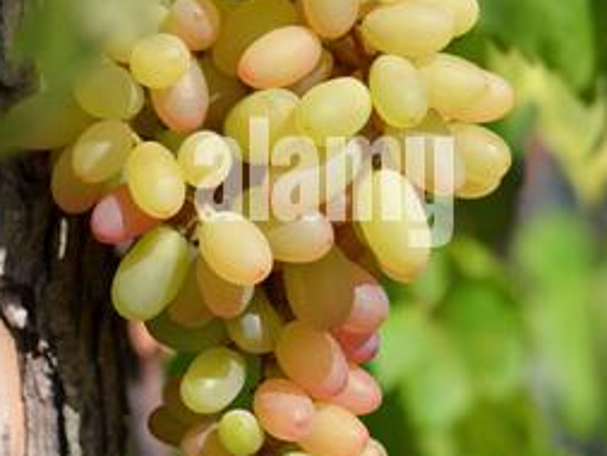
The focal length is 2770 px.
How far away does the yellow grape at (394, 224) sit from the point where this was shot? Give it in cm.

72 centimetres

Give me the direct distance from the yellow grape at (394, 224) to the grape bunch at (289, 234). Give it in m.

0.03 metres

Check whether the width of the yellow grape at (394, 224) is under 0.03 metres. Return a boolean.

true

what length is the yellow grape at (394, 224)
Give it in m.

0.03 metres

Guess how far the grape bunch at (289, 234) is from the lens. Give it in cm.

72 centimetres

